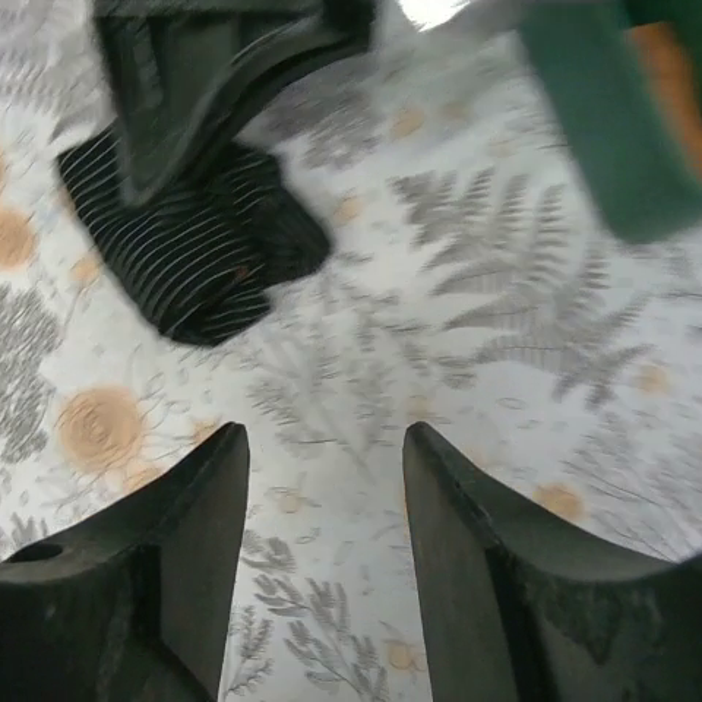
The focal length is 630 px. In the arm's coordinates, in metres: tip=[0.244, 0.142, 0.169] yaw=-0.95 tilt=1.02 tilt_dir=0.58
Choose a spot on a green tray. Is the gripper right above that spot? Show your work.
Green tray: at (647, 189)
Spot straight below the gripper: (305, 444)
Gap right in the picture: about 0.154 m
Gap up in the picture: about 0.114 m
Picture right, in the arm's axes = (cos(yaw), sin(yaw)) = (cos(-0.95), sin(-0.95)) = (0.582, -0.813)
Picture up, in the arm's axes = (-sin(yaw), cos(yaw)) = (0.813, 0.582)
Move = gap right * picture right + gap up * picture up = 0.154 * (0.582, -0.813) + 0.114 * (0.813, 0.582) = (0.182, -0.059) m
New position = tip + move = (0.244, 0.142) + (0.182, -0.059) = (0.426, 0.083) m
Length of the move = sqrt(0.182^2 + (-0.059)^2) = 0.191 m
Lined up (within 0.02 m)? 0.191 >= 0.02, so no
